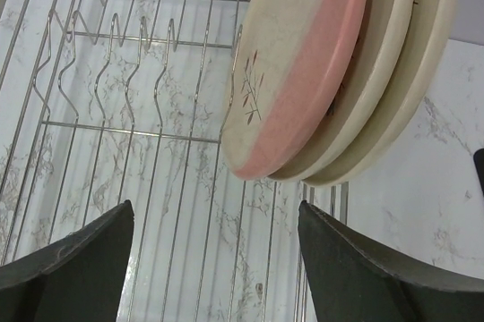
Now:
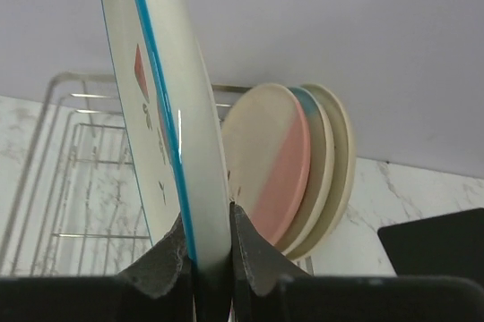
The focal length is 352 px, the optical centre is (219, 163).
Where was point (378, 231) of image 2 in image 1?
[475, 154]
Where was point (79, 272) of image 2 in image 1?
[75, 169]
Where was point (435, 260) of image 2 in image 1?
out of view
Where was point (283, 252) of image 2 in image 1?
[302, 174]
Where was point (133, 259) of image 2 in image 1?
[134, 158]
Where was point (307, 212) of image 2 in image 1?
[342, 116]
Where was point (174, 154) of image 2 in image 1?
moved
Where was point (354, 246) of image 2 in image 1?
[432, 171]
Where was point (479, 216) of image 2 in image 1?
out of view
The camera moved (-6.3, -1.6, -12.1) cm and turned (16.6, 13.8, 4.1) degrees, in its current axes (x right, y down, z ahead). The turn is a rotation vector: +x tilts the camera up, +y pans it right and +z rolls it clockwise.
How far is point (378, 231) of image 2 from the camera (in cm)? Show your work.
Same point in image 1: (475, 154)
Lens distortion: small
With the camera's turn undone = (475, 154) rotated by (-16.6, -13.8, -4.1) degrees = (370, 239)
Disparity in x = 370 - 378 = -8 px, too small to triangulate
Depth ~ 52.4 cm
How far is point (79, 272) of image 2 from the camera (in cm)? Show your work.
Same point in image 1: (75, 169)
Lens distortion: small
With the camera's turn undone = (75, 169) rotated by (-16.6, -13.8, -4.1) degrees = (-45, 300)
Disparity in x = -45 - 79 = -124 px
Pixels from centre = -45 - 219 = -264 px
Depth = (focal length * move right - pixels from centre * move ahead) / disparity = (352 * (-6.3) - (-264) * (-12.1)) / (-124) = (-2217.6 - 3194.4) / (-124) = -5412 / (-124) = 43.6 cm
